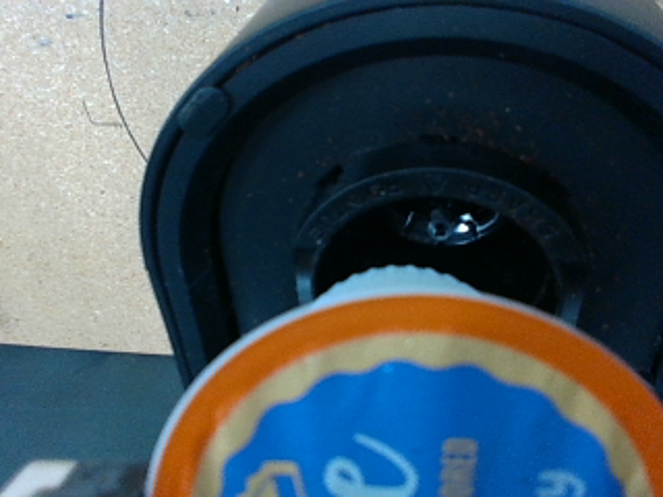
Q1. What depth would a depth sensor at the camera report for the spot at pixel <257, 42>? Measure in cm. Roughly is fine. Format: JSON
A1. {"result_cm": 10}

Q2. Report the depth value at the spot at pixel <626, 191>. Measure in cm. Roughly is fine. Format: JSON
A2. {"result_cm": 11}

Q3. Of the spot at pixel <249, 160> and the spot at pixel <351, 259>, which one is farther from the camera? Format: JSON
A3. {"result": "spot at pixel <351, 259>"}

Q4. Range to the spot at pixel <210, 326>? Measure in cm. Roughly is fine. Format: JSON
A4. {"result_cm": 15}

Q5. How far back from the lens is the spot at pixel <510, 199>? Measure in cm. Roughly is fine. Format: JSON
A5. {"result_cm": 11}

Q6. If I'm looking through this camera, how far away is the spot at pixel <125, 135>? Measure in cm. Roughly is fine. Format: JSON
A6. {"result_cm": 45}

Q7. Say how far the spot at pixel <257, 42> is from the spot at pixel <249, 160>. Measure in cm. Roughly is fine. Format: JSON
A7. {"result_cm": 3}

